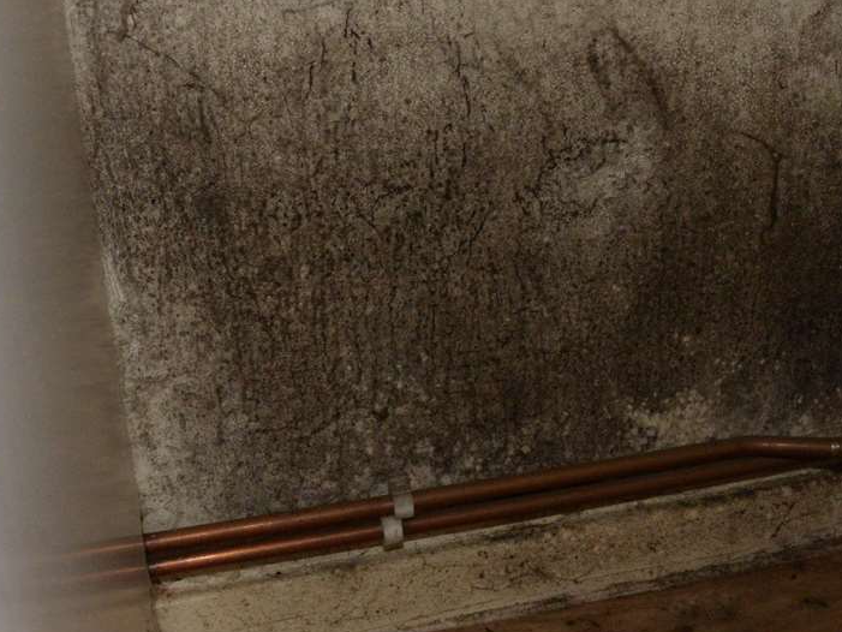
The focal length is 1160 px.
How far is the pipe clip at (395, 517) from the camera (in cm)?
118.5
